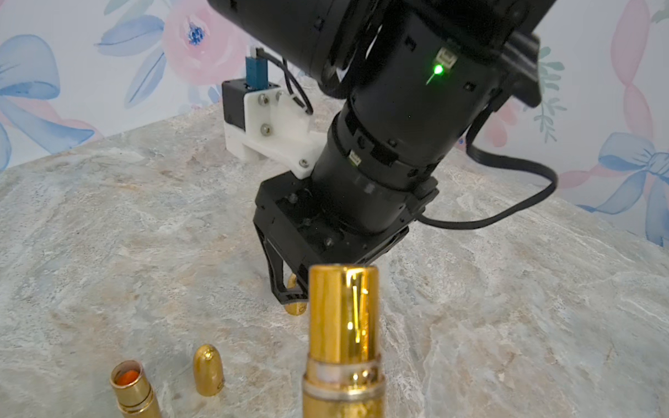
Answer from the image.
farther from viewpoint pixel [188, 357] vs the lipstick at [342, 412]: Pixel [188, 357]
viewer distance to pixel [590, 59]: 0.49 metres
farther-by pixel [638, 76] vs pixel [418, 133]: 0.30 metres
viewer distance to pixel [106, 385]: 0.25 metres
